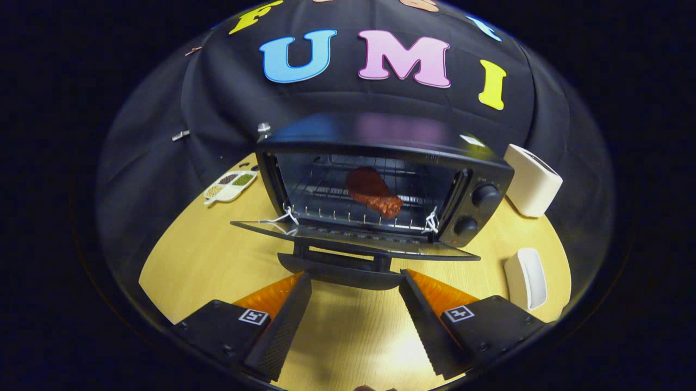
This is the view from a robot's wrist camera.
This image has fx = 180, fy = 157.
> What distance is point (484, 255) from the camera at?
A. 145 mm
B. 246 mm
C. 418 mm
D. 710 mm
B.
> How far into the scene is point (216, 195), counting from the camera?
A. 386 mm
B. 618 mm
A.
> Compute the depth of point (210, 197) in camera coordinates.
A. 821 mm
B. 179 mm
C. 84 mm
D. 383 mm
D.
> how about point (434, 264), is it farther than 380 mm from the camera
A. No
B. Yes
A.
> Quick one: how much further out is point (316, 314) than point (465, 156)?
A. 58 mm
B. 29 mm
B.
> Looking at this photo, what's the depth of point (297, 213)?
A. 300 mm
B. 98 mm
C. 171 mm
A.
> Point (216, 195) from point (297, 213), distance?
A. 754 mm
B. 187 mm
C. 474 mm
D. 297 mm
D.
